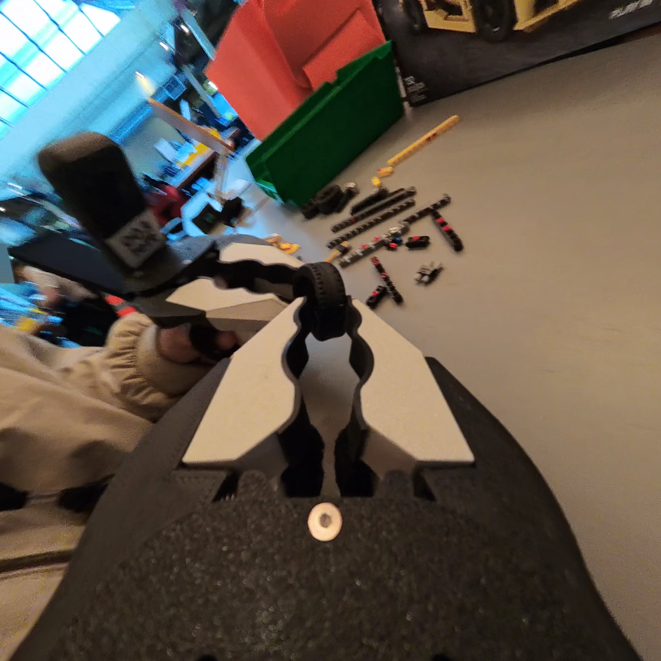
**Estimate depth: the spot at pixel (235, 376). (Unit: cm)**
8.6 centimetres

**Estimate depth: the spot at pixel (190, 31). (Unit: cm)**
493.7 centimetres

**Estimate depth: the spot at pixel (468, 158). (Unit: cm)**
31.6 centimetres

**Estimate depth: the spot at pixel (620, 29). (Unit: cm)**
28.2 centimetres

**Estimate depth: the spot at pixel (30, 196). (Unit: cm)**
472.0 centimetres

